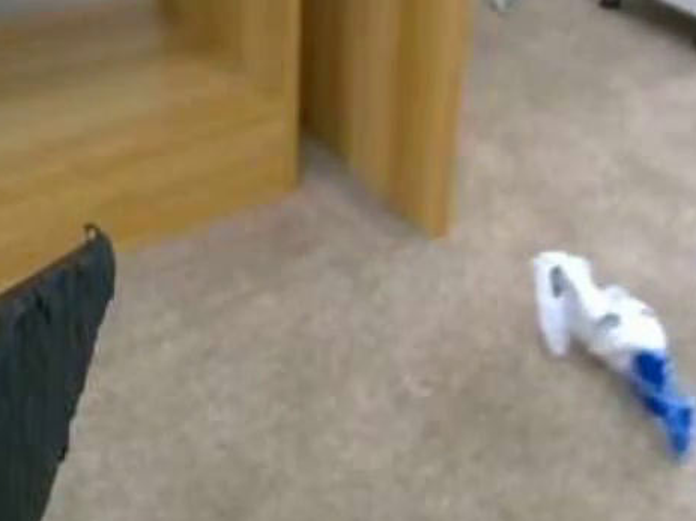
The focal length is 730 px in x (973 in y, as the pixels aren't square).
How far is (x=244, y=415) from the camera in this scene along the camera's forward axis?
0.597m

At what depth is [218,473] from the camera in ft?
1.816

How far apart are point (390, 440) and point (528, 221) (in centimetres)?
33.0

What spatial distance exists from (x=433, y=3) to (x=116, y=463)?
1.396 feet

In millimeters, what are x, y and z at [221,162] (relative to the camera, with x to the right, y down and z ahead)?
(-135, -78, 781)

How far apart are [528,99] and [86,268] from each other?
3.329 ft

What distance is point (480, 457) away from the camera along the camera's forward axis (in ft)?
1.907

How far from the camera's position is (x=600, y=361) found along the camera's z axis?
64.6cm

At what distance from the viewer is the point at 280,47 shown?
0.783 metres

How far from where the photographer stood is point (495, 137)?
973mm

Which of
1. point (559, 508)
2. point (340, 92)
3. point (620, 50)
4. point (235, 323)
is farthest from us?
point (620, 50)

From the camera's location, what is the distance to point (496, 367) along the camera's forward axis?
0.656 meters

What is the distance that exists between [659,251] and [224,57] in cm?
52.9

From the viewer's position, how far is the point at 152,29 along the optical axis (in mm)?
928

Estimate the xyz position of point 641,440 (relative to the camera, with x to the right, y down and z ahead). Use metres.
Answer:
(0.243, 0.112, 0.603)

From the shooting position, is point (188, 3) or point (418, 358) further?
point (188, 3)

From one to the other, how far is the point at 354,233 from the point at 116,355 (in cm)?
27.0

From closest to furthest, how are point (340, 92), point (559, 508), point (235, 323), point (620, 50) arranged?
point (559, 508) < point (235, 323) < point (340, 92) < point (620, 50)

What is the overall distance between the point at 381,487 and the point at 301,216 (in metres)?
0.310

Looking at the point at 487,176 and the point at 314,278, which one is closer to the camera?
the point at 314,278

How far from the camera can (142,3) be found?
98.6 centimetres

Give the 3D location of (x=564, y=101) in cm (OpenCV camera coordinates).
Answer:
(31.6, -17.6, 106.9)

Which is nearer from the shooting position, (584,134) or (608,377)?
(608,377)
